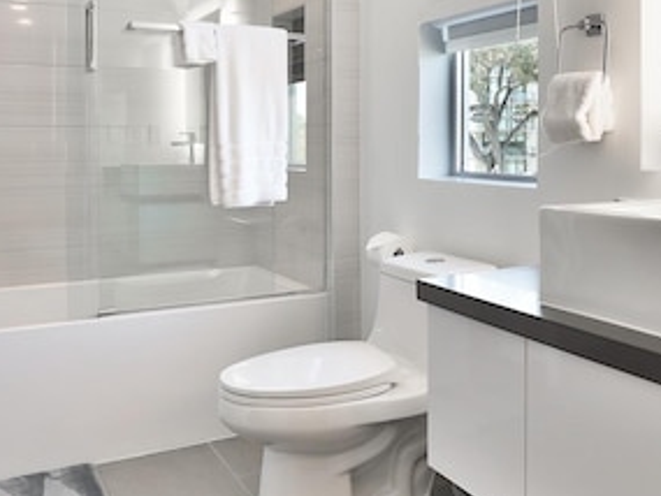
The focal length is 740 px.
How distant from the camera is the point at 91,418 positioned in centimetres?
252

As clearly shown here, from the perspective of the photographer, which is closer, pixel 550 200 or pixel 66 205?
pixel 550 200

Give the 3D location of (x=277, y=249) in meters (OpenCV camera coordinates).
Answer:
(-0.20, -0.01, 2.86)

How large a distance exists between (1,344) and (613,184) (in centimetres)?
185

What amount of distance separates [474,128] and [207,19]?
1112 mm

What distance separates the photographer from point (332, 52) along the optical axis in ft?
8.88

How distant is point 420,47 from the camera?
2336mm

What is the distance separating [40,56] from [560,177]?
2054 mm

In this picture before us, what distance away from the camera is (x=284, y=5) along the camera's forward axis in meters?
2.75

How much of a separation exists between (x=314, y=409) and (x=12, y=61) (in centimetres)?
191

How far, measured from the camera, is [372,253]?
246 cm

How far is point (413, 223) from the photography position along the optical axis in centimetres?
246

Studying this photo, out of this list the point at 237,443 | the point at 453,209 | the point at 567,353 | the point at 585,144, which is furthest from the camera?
the point at 237,443

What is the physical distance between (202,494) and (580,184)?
4.65 ft

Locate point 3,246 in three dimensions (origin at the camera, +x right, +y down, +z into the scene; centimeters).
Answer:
(-125, -2, 296)

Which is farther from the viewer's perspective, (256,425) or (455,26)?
(455,26)

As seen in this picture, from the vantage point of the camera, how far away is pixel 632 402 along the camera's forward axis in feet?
3.13

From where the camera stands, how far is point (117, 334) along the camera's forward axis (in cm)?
254

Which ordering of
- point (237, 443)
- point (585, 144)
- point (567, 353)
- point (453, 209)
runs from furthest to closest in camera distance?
point (237, 443)
point (453, 209)
point (585, 144)
point (567, 353)

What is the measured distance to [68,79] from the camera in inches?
110

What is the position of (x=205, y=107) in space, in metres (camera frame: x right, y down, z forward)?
(-0.45, -0.52, 2.69)

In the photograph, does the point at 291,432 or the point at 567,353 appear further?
the point at 291,432

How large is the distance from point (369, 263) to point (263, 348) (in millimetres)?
494
